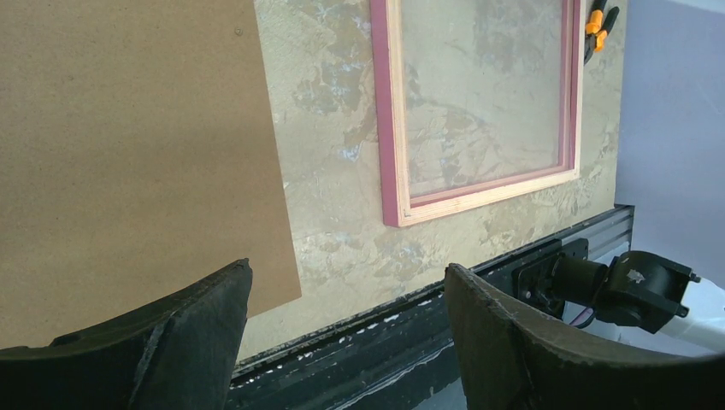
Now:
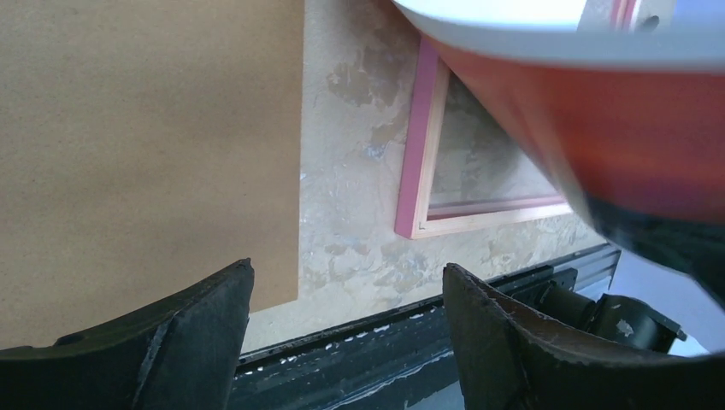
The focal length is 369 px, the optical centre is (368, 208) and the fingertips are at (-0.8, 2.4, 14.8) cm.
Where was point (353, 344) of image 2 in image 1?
[366, 336]
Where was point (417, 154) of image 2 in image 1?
[388, 148]
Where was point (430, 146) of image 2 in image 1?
[399, 139]
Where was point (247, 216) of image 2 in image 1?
[241, 226]
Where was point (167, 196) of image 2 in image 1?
[169, 217]
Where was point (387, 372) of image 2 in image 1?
[406, 360]
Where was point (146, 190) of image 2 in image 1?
[150, 214]
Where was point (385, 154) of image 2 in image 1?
[360, 153]
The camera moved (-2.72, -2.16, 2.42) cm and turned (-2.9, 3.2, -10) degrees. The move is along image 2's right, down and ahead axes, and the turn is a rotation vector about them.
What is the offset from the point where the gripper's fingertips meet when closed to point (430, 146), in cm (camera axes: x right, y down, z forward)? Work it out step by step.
Same point in image 1: (399, 139)
Lens distortion: small
With the camera's turn undone = (399, 139) rotated by (2.9, -3.2, 10) degrees = (392, 125)
Parallax in x = 392 - 430 = -38 px
Pixels from centre = 392 - 368 = 24 px
Depth = (focal length * move right - pixels from centre * move ahead) / parallax = (369 * (-2.72) - 24 * 2.42) / (-38) = (-1003.68 - 58.08) / (-38) = -1061.76 / (-38) = 27.9 cm
Right of the camera = (x - centre x) * depth / focal length = (430 - 368) * 27.9 / 369 = 4.7 cm
Down from the camera = (y - centre y) * depth / focal length = (146 - 208) * 27.9 / 369 = -4.7 cm
Offset = (right, down, depth) - fingertips = (4.7, -4.7, 27.9) - (-0.8, 2.4, 14.8) = (5.5, -7.1, 13.1) cm
If I closed now, would that point be between the fingertips? no
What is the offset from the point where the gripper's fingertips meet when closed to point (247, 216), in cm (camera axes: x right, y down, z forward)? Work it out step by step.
Same point in image 1: (241, 226)
Lens distortion: small
With the camera's turn undone = (241, 226) rotated by (2.9, -3.2, 10) degrees = (218, 183)
Parallax in y = 183 - 216 = -33 px
Pixels from centre = 183 - 208 = -25 px
Depth = (focal length * move down - pixels from centre * move ahead) / parallax = (369 * (-2.16) - (-25) * 2.42) / (-33) = (-797.04 - (-60.5)) / (-33) = -736.54 / (-33) = 22.3 cm
Right of the camera = (x - centre x) * depth / focal length = (247 - 368) * 22.3 / 369 = -7.3 cm
Down from the camera = (y - centre y) * depth / focal length = (216 - 208) * 22.3 / 369 = 0.5 cm
Offset = (right, down, depth) - fingertips = (-7.3, 0.5, 22.3) - (-0.8, 2.4, 14.8) = (-6.5, -1.9, 7.5) cm
If I closed now, would that point be between the fingertips? no
